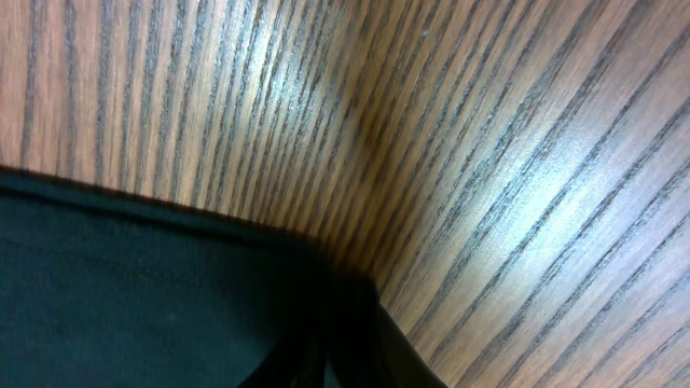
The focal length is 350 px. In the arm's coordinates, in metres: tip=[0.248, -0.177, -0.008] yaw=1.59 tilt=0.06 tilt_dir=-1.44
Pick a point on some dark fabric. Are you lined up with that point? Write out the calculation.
Dark fabric: at (162, 295)
Going straight down, the gripper lands at: (341, 321)
Error right in the image ~ -0.049 m
Error up in the image ~ 0.005 m
Image right, in the arm's axes = (cos(yaw), sin(yaw)) = (cos(1.59), sin(1.59)) = (-0.019, 1.000)
Image up, in the arm's axes = (-sin(yaw), cos(yaw)) = (-1.000, -0.019)
Move = error right * image right + error up * image up = -0.049 * (-0.019, 1.000) + 0.005 * (-1.000, -0.019) = (-0.004, -0.049) m
Goal = tip + move = (0.248, -0.177) + (-0.004, -0.049) = (0.244, -0.226) m
Length of the move = sqrt((-0.004)**2 + (-0.049)**2) = 0.049 m
Lined up (within 0.02 m)? 0.049 >= 0.02, so no
